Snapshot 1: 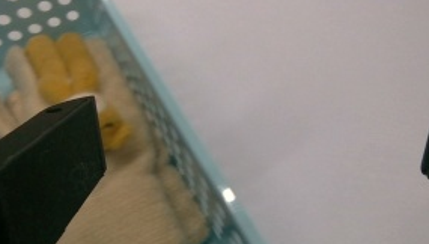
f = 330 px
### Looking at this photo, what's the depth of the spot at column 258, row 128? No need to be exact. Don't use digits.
two hundred forty-four millimetres

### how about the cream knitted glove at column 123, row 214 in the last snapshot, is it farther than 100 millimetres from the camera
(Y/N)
Y

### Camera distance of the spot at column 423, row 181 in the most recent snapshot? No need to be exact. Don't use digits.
two hundred twenty-two millimetres

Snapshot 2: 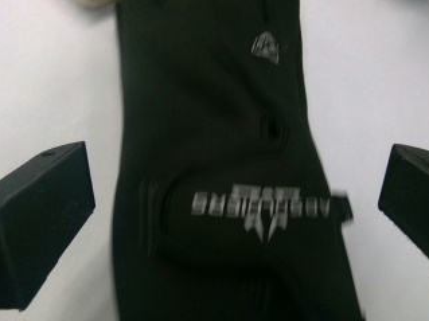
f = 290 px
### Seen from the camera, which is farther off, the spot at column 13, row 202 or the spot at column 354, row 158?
the spot at column 354, row 158

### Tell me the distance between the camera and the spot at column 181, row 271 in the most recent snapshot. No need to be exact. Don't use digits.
one hundred eighteen millimetres

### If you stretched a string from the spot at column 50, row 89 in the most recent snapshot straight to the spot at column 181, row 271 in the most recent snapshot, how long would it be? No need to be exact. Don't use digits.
one hundred fifteen millimetres

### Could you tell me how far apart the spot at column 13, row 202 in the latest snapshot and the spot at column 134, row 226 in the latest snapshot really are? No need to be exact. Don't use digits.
seventy-one millimetres

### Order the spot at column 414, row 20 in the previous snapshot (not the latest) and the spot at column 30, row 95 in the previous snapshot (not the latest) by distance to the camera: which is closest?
the spot at column 30, row 95 in the previous snapshot (not the latest)

